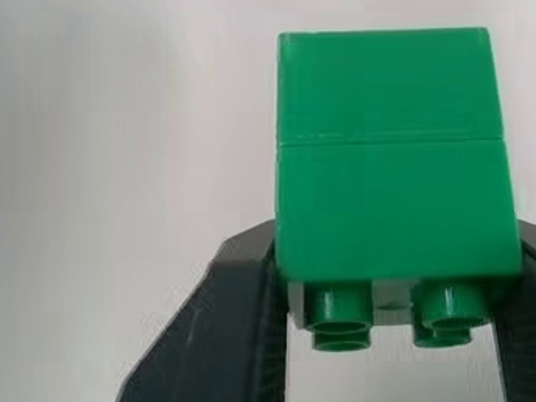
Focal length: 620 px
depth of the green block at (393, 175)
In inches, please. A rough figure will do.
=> ~3 in
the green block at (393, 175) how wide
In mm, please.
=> ~31 mm
